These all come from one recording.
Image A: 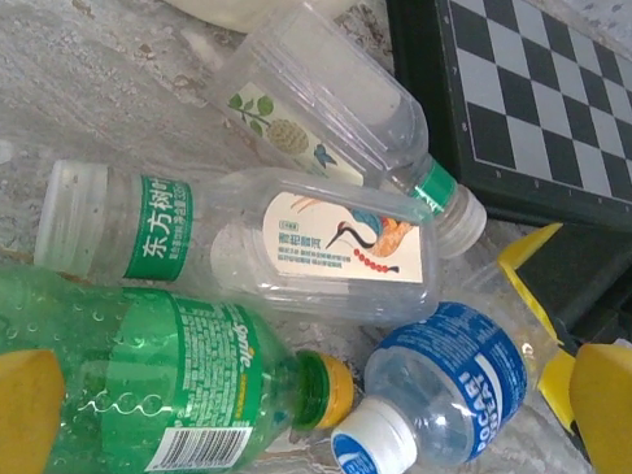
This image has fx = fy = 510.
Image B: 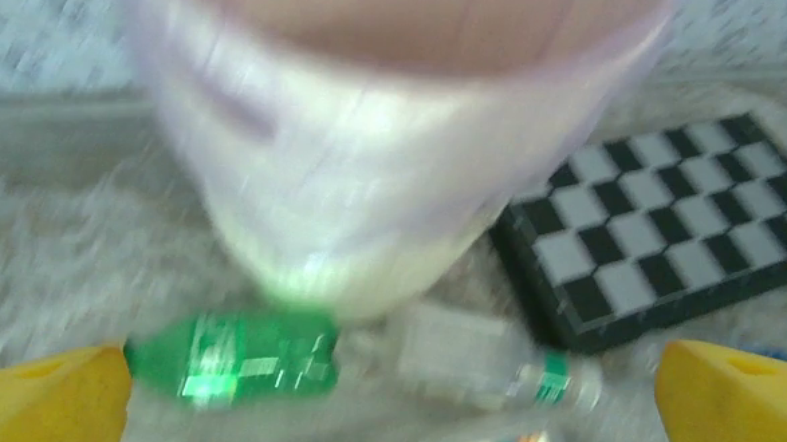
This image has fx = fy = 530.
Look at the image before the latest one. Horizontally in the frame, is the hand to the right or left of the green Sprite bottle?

Right.

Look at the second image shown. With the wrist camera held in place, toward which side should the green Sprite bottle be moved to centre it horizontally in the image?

Right.

